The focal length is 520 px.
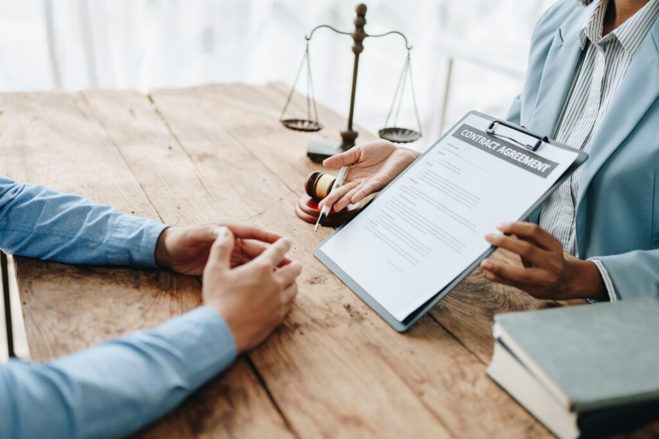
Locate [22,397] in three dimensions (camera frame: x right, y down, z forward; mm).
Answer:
(-333, 193, 567)

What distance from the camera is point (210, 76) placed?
2.93 meters

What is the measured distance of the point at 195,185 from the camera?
48.6 inches

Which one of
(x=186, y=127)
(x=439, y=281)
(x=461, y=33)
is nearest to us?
(x=439, y=281)

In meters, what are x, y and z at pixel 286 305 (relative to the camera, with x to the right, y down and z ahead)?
(-0.07, 0.14, 0.82)

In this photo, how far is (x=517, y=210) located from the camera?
83 cm

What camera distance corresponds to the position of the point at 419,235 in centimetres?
90

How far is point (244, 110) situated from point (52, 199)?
914 millimetres

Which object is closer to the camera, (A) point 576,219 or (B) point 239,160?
(A) point 576,219

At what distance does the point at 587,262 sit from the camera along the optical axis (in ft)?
2.98

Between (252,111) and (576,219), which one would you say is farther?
(252,111)

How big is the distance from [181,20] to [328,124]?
141 cm

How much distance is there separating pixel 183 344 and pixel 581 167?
0.90 metres

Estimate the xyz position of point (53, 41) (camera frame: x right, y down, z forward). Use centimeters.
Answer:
(-129, -83, 244)

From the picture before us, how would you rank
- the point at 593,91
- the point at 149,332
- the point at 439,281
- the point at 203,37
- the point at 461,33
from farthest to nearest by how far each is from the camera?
the point at 461,33 → the point at 203,37 → the point at 593,91 → the point at 439,281 → the point at 149,332

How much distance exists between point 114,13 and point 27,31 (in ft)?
1.29

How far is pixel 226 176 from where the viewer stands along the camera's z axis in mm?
1296

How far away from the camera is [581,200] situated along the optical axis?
1.10m

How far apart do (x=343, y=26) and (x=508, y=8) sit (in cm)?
137

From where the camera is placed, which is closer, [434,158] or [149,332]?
[149,332]

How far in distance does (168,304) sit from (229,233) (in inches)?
6.0

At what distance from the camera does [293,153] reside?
4.88 feet

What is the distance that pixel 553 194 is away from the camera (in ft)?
4.15
